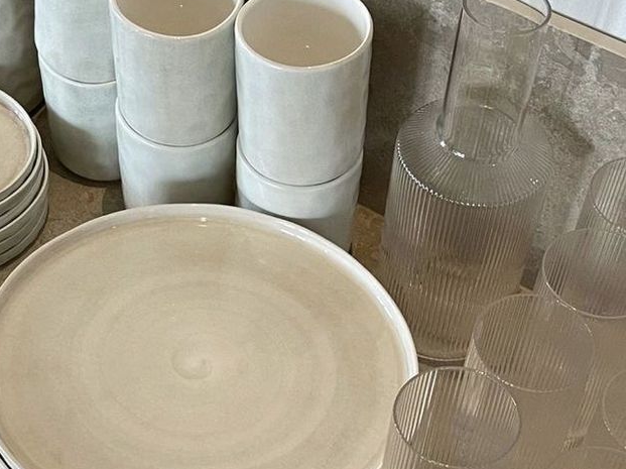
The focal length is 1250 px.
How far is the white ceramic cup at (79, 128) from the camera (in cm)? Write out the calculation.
Endpoints: (39, 59), (118, 180)
True size ≈ 10.7 cm
Apparent size = √((118 - 39)² + (180 - 59)²) = 145 px
Distance = focal length × true size / apparent size = 1250 × 10.7 / 145 = 92.2 cm
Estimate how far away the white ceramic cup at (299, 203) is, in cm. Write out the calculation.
Endpoints: (235, 199), (358, 199)
True size ≈ 8.2 cm
Apparent size = 358 - 235 = 123 px
Distance = focal length × true size / apparent size = 1250 × 8.2 / 123 = 83.3 cm
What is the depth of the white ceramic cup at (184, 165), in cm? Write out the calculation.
Endpoints: (118, 155), (235, 155)
True size ≈ 8.2 cm
Apparent size = 235 - 118 = 117 px
Distance = focal length × true size / apparent size = 1250 × 8.2 / 117 = 87.6 cm
